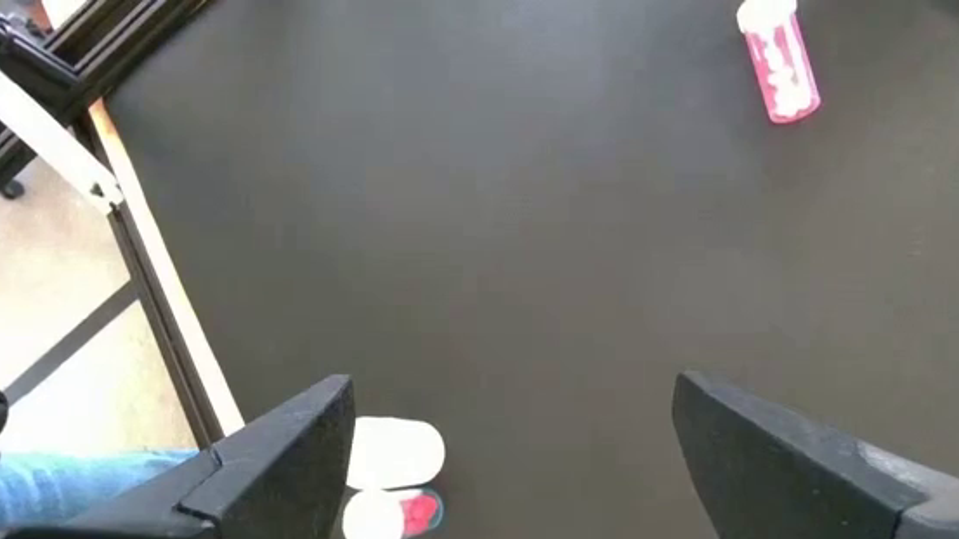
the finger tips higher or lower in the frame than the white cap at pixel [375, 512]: Higher
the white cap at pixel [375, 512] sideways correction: Left: 5.5 centimetres
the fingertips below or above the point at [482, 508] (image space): Above
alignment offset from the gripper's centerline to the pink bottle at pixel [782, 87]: Right: 13.9 centimetres, then up: 6.3 centimetres
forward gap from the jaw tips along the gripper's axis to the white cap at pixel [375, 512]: 10.3 centimetres
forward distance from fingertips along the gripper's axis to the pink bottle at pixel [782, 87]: 20.0 centimetres
